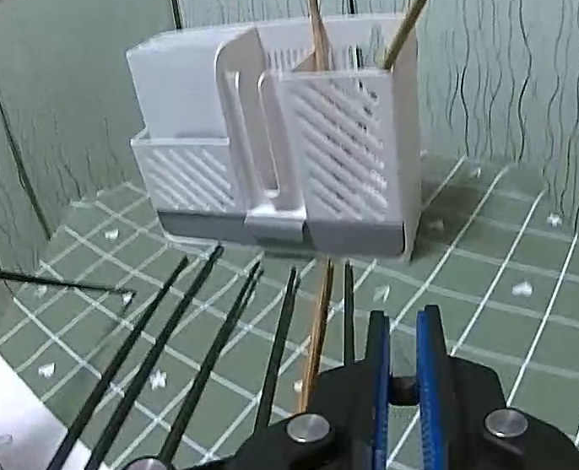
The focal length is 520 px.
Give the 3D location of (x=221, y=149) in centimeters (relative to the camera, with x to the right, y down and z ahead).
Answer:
(-5.5, -6.6, 40.6)

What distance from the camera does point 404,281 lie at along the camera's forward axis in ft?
1.298

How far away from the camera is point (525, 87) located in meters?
0.677

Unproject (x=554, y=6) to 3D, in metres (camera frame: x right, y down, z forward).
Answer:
(0.346, -0.311, 0.583)

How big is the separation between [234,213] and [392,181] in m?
0.144

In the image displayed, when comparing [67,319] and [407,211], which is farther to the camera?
[67,319]

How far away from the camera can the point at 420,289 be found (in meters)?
0.385

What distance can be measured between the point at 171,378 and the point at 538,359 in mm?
250

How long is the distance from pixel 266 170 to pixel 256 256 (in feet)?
0.274

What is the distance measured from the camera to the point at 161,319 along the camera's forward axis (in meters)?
0.408

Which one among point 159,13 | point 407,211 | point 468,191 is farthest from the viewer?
point 159,13

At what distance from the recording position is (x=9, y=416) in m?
0.341

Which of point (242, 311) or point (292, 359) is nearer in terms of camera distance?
point (292, 359)

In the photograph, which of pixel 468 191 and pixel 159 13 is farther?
pixel 159 13

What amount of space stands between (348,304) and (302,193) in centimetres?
9.3

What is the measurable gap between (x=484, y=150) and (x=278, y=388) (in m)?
0.598

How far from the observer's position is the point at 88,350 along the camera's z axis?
392 mm

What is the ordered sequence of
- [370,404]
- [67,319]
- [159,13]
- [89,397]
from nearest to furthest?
[370,404] < [89,397] < [67,319] < [159,13]

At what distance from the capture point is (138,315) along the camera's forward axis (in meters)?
0.417

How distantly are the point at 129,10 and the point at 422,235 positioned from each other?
0.820 meters

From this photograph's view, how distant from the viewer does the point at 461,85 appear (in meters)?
0.743

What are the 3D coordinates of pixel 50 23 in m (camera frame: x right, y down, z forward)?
(-0.458, -0.370, 0.826)

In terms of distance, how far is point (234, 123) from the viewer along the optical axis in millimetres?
394
